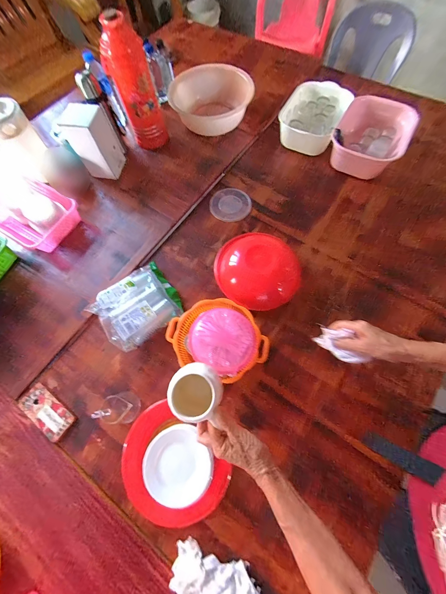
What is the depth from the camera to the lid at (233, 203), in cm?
85.2
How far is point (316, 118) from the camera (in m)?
0.841
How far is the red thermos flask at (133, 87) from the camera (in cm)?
81.9
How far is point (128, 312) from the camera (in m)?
0.662
